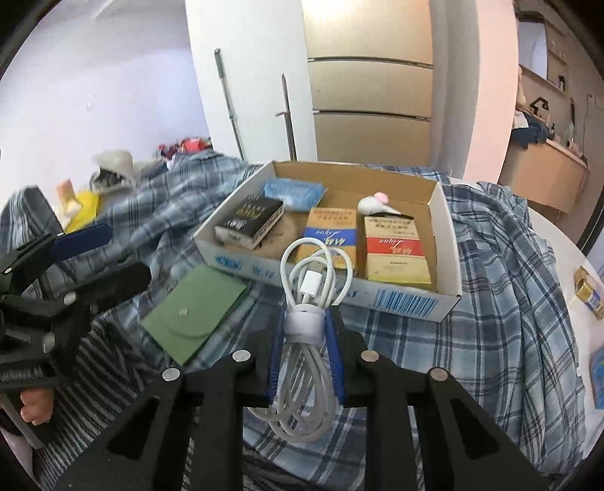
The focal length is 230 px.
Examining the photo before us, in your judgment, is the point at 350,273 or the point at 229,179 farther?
the point at 229,179

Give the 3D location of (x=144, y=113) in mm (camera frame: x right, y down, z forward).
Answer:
(-1897, -1686, 1960)

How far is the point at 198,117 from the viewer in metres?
2.760

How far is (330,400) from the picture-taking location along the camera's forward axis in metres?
0.101

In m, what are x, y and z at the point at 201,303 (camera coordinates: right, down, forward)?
(-0.091, 0.046, 0.194)

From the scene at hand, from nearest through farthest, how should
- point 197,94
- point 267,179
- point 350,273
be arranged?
point 350,273 → point 267,179 → point 197,94

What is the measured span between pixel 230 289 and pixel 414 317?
0.541 ft

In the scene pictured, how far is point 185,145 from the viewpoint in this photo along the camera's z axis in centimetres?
242.4

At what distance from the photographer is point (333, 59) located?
27.26 inches

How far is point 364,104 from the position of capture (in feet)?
2.647

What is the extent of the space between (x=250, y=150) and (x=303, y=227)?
1596 mm

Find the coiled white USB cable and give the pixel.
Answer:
(307,302)

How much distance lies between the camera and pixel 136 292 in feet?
0.324

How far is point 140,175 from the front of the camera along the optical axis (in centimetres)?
40.6

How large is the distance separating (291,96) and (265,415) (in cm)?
160.7

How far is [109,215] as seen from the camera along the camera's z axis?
25.5cm

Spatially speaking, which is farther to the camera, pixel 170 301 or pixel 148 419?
pixel 170 301

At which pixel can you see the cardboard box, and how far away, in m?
(407, 302), 0.162 m

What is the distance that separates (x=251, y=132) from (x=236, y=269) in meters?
1.608
